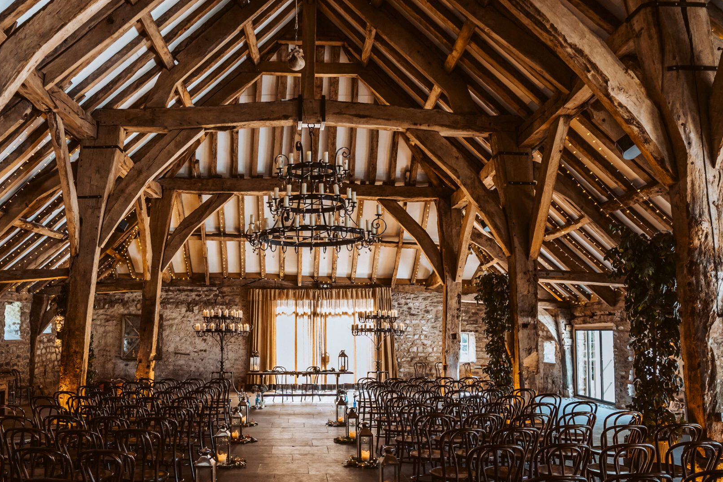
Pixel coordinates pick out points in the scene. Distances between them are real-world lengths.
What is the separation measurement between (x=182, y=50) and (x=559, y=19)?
622 centimetres

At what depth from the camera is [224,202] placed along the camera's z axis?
13.6m

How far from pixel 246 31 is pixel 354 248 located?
4147 mm

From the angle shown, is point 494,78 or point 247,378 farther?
point 247,378

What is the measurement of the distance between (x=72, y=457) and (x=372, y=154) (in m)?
9.91

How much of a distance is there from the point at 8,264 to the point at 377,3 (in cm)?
896

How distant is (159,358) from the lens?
630 inches

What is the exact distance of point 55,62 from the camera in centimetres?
689

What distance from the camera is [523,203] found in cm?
839

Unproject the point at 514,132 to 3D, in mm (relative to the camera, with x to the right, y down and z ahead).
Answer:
(2138, -1518, 8826)

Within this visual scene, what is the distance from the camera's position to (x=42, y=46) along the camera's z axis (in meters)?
5.06

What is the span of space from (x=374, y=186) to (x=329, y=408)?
497cm

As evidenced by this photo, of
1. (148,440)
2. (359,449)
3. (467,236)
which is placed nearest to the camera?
(148,440)

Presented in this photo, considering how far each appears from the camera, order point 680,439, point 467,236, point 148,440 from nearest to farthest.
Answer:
point 148,440 < point 680,439 < point 467,236

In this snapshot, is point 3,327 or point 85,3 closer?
point 85,3

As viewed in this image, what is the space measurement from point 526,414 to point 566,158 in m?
4.56

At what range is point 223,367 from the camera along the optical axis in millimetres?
16667

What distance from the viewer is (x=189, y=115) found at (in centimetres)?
860

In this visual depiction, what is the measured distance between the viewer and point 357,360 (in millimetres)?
17123

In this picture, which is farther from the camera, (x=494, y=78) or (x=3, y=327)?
(x=3, y=327)

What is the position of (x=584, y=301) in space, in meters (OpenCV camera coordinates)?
(5.10, 1.45, 14.12)

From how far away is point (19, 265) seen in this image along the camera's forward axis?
1224 cm

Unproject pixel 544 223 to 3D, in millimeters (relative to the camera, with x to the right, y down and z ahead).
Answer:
(2355, -197, 8019)
